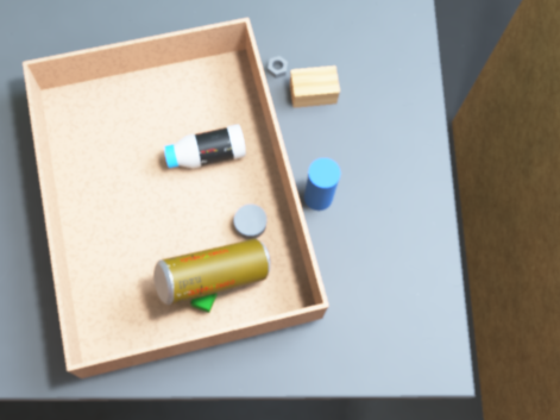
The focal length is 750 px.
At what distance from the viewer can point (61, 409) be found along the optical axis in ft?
5.340

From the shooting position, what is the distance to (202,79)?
3.413 feet

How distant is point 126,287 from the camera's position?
942 millimetres

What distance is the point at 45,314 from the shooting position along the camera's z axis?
3.051ft

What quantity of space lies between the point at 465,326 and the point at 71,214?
52.0cm

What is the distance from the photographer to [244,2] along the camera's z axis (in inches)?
42.80

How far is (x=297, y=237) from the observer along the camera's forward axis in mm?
968

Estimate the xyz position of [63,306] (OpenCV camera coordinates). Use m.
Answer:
(-0.249, 0.110, 0.868)

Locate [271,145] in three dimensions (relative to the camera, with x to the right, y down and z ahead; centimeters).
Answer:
(-1.2, -8.7, 101.1)

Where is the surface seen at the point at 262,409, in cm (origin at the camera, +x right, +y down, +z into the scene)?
(-3.9, 43.0, 164.3)

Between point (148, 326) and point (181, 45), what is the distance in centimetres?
37.6

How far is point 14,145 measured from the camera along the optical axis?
3.283 ft

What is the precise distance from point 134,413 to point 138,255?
0.785 meters

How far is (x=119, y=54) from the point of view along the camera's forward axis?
98.9 centimetres

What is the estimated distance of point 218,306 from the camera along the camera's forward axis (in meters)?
0.938

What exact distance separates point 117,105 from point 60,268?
0.825 ft
